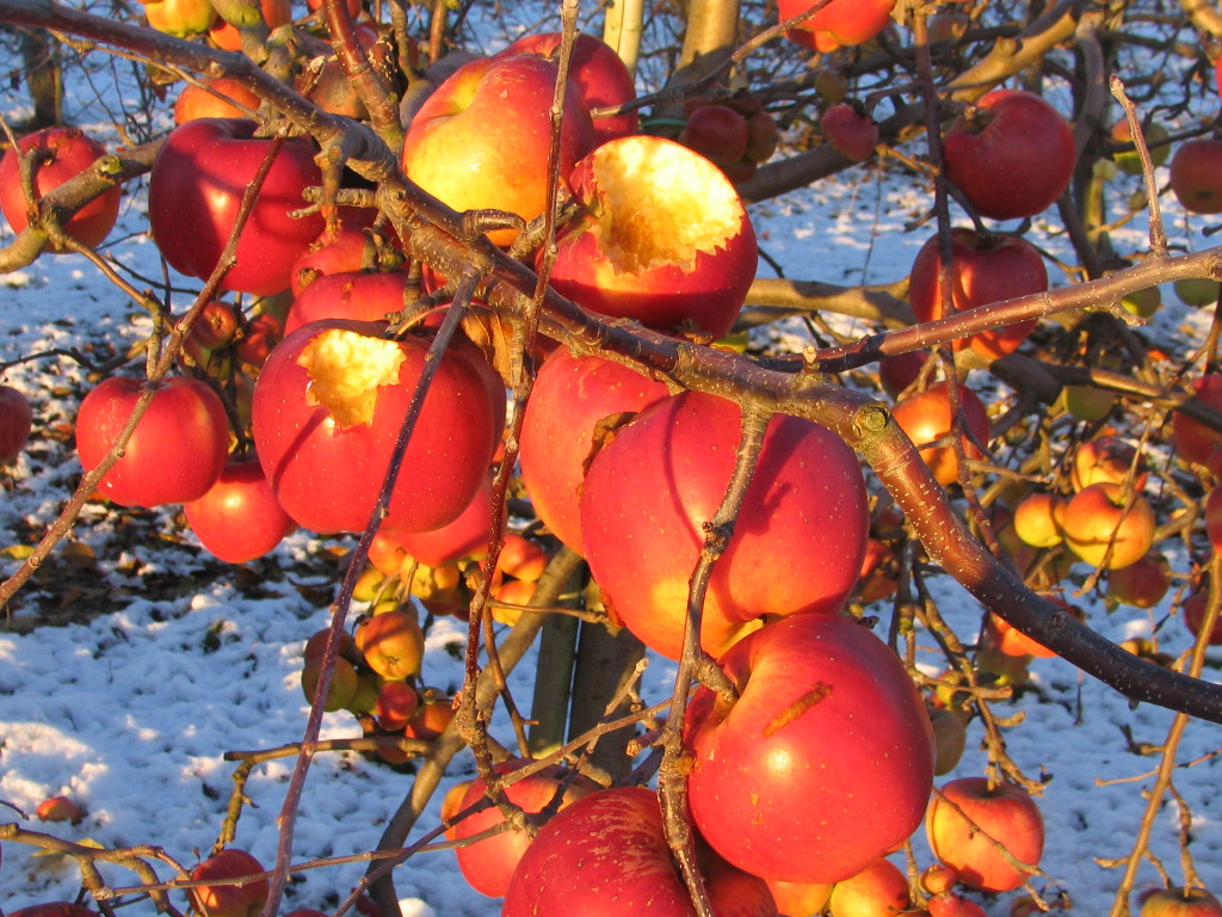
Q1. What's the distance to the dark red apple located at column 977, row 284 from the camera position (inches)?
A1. The depth is 28.7 inches.

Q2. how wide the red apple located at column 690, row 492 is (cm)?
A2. I'd put it at 7.9 centimeters.

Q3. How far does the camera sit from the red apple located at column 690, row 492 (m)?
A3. The red apple located at column 690, row 492 sits about 0.395 meters away.

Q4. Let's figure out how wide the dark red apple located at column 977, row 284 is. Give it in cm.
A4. About 6.9 centimeters.

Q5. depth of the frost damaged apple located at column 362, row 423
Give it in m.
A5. Depth: 0.452 meters.

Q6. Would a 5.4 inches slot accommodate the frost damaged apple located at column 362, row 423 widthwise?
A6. Yes

